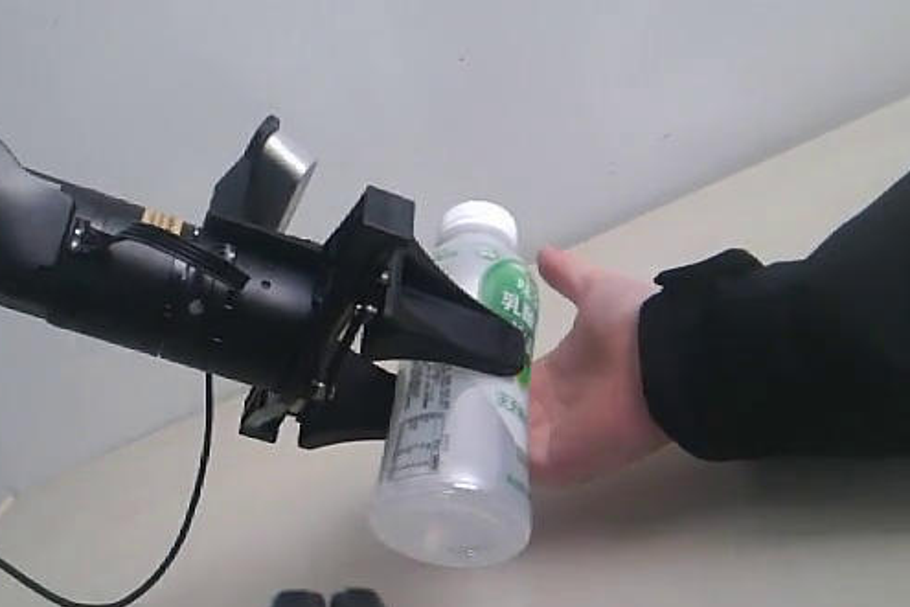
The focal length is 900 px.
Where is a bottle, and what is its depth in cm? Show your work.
Pixel: (458, 444)
Edge pixels: (397, 382), (526, 386)
Apparent size = sqrt((526 - 397)**2 + (386 - 382)**2) = 129 px
Physical size ~ 5.4 cm
Distance from the camera = focal length * physical size / apparent size = 900 * 5.4 / 129 = 37.7 cm
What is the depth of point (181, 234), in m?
0.352
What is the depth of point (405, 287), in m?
0.353
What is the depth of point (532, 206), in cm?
69.5
